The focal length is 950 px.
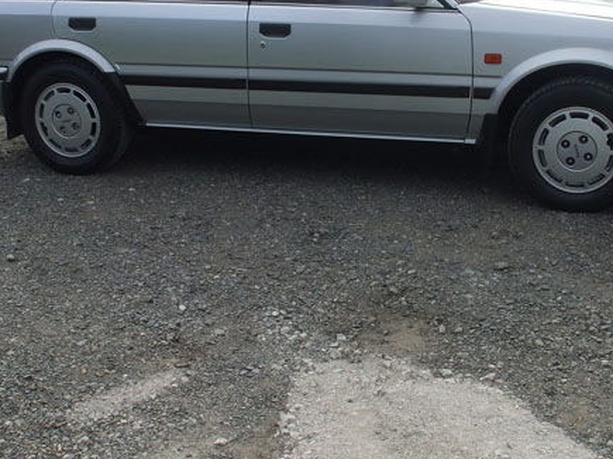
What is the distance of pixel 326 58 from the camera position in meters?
5.28

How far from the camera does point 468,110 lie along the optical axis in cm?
515

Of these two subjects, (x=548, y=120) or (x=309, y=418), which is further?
(x=548, y=120)

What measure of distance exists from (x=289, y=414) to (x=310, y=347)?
0.49 meters

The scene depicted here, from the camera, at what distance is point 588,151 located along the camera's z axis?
16.5 feet

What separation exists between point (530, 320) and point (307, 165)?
2.45 meters

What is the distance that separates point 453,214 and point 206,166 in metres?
1.78

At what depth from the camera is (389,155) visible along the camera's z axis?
631cm

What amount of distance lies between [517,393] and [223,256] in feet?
5.88

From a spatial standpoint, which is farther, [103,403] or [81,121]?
[81,121]

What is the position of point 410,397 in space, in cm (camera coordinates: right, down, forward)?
(38, 61, 349)

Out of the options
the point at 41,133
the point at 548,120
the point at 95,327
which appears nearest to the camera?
the point at 95,327

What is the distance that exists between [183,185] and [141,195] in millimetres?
290

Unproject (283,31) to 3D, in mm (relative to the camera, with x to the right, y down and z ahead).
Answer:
(-127, -1111, 5314)

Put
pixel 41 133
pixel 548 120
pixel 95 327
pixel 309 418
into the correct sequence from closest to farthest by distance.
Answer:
pixel 309 418, pixel 95 327, pixel 548 120, pixel 41 133

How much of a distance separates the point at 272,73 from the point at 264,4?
39 cm

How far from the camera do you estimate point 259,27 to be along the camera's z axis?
5.35m

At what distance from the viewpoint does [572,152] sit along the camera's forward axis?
199 inches

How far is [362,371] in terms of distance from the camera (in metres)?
3.68

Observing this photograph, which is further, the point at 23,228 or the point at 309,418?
the point at 23,228

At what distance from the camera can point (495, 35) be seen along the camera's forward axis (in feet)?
16.4

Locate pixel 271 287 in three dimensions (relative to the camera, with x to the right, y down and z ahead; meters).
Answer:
(-0.16, 0.27, 4.42)

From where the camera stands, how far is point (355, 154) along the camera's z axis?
6352 millimetres
